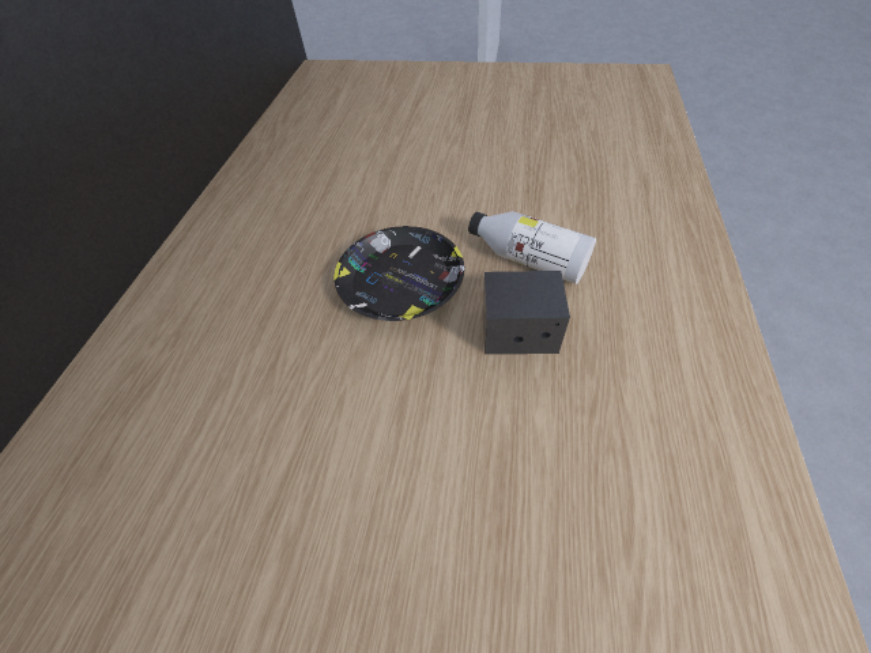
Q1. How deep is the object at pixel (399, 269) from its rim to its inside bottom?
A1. ~0.015 m

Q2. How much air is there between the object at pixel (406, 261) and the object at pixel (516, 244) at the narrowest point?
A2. ~0.026 m

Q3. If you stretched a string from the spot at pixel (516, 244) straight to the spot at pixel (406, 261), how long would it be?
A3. ~0.145 m

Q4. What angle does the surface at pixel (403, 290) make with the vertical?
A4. ~90°

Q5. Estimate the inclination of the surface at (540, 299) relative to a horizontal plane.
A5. ~0°

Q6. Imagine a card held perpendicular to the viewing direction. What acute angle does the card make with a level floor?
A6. ~37°

